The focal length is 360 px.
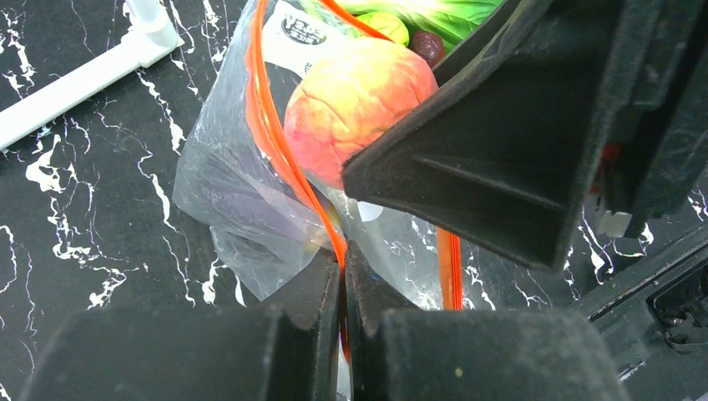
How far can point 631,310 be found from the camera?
40.9 centimetres

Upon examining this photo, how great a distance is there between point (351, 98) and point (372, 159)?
0.023 metres

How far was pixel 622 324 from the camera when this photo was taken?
0.404 metres

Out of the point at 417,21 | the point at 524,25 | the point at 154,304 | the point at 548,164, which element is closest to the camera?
the point at 524,25

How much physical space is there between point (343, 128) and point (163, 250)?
286mm

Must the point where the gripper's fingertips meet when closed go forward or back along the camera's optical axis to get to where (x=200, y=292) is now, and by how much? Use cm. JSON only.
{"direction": "forward", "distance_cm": 19.2}

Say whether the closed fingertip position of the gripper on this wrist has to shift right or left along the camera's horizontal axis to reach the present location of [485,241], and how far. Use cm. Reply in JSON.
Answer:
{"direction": "right", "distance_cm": 4.5}

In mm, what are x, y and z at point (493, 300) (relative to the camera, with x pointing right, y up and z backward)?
(157, -103, -385)

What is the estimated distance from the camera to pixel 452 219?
0.121 metres

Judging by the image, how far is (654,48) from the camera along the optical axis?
0.212ft

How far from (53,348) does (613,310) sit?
0.510 metres

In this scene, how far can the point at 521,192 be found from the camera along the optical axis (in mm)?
96

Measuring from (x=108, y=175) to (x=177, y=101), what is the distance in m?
0.100

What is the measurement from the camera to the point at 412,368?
3.1cm

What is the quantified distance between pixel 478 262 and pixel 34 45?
20.19 inches

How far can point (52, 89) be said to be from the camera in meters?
0.334

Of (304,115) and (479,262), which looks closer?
(304,115)

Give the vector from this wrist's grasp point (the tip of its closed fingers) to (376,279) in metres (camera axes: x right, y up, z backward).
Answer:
(0.010, -0.003, 0.050)

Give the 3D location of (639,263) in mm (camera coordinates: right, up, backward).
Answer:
(346, -71, -423)

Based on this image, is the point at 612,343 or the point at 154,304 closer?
the point at 154,304

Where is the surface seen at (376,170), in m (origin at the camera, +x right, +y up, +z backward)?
(0.010, 0.012, -0.127)

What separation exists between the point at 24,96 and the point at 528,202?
457 millimetres

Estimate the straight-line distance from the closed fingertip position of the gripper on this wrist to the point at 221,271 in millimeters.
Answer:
236

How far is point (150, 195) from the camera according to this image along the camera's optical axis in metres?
0.352

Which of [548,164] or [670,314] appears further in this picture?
[670,314]

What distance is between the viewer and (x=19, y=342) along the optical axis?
12.20 inches

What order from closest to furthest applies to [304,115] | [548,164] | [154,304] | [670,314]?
[548,164]
[304,115]
[154,304]
[670,314]
